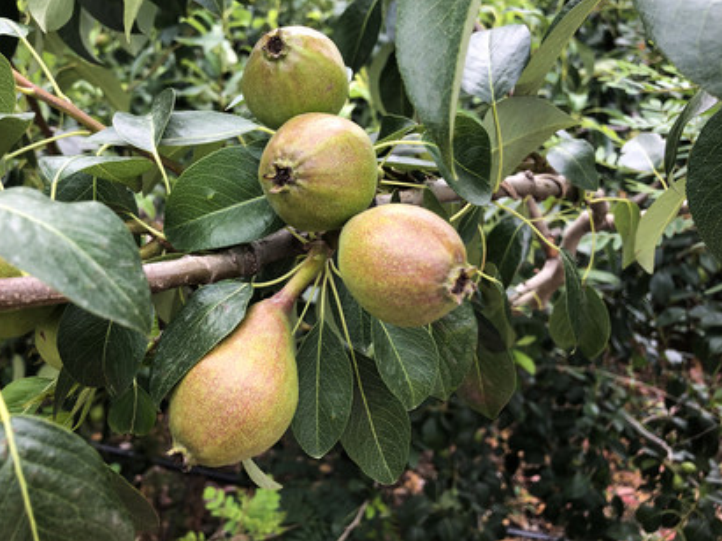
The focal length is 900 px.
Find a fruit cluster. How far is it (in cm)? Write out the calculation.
Location: (313, 199)
Edges: (253, 455), (334, 44)
Span in the image = sqrt((334 - 253)**2 + (455 - 44)**2) = 419 px
True span ~ 14.4 cm
Depth = focal length * true span / span in the image = 900 * 14.4 / 419 = 30.9 cm
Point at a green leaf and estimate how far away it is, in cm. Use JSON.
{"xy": [62, 250], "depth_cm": 25.3}
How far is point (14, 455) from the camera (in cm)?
26.4
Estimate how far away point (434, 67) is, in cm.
25.2
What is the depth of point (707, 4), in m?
0.240
